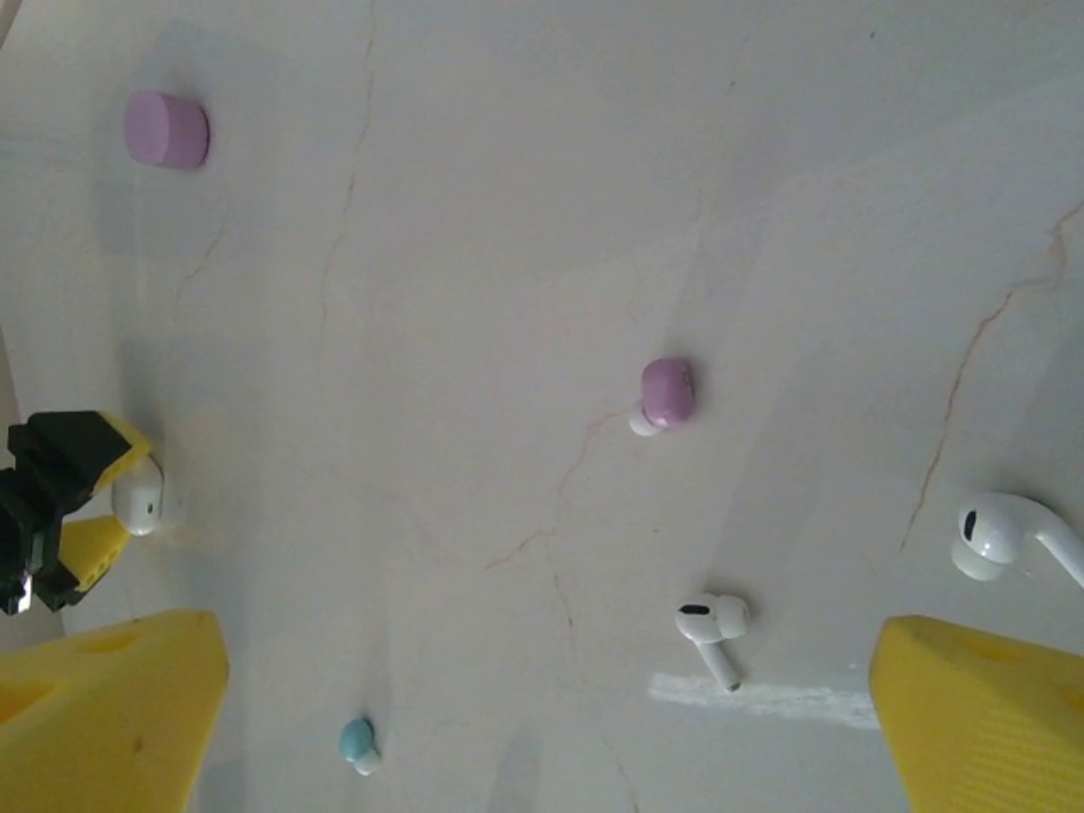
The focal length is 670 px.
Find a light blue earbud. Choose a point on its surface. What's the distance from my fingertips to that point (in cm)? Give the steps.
Where the fingertips would meet: pixel (548, 644), depth ≈ 9.4 cm
Light blue earbud: pixel (356, 741), depth ≈ 34.0 cm
Ahead = object depth − fingertip depth = 34.0 − 9.4 = 24.6 cm
Right of the fingertips ≈ -9.5 cm
Down from the fingertips ≈ 13.8 cm
Straight-line distance = √(ahead² + right² + down²) = √(24.6² + (-9.5)² + 13.8²) = 29.8 cm
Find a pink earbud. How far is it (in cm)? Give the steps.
Pixel: (666, 392)
Opposite edges: (655, 434), (677, 359)
Size in the image = √((677 − 655)² + (434 − 359)²) = 78 px
Real size ≈ 2.5 cm
Depth = focal length × real size ÷ size in the image = 670 × 2.5 ÷ 78 = 21.5 cm
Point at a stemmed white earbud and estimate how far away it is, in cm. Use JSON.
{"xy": [710, 624], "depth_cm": 20.7}
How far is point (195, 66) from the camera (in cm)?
37.9
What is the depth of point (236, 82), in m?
0.354
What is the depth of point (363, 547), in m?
0.331
